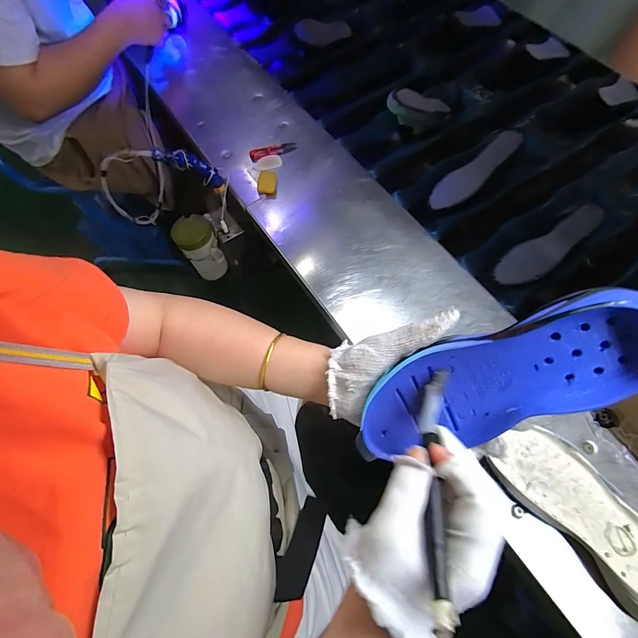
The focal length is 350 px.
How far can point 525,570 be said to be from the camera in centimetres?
43.1

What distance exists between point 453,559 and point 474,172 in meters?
0.678

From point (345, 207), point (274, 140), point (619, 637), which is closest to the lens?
point (619, 637)

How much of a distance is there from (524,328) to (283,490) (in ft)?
1.102

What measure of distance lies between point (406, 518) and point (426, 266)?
45.7 cm

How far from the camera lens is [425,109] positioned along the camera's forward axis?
69.8 centimetres

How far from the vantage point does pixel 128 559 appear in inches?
6.28

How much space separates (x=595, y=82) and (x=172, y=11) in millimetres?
1004

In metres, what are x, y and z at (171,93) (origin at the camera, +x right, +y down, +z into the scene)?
(-0.361, -0.553, 0.859)

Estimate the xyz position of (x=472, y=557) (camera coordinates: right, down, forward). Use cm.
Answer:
(8.9, 13.9, 20.5)

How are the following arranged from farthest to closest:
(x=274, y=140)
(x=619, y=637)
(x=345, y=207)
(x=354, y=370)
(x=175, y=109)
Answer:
(x=175, y=109)
(x=274, y=140)
(x=345, y=207)
(x=619, y=637)
(x=354, y=370)

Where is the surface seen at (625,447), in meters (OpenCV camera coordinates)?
(0.420, 0.176, 0.481)

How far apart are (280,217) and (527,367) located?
521 mm

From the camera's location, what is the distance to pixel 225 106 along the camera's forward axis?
78.8cm

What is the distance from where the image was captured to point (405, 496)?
0.228 metres

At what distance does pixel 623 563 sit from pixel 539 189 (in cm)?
76.2

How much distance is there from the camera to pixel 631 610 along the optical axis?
0.393 meters

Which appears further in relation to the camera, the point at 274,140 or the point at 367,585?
the point at 274,140

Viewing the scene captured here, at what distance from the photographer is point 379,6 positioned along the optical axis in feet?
3.203

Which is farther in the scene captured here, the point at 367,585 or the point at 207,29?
the point at 207,29

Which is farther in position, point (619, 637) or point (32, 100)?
point (32, 100)

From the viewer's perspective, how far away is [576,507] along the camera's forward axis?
0.438 m

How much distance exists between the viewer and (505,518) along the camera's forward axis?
1.466 ft
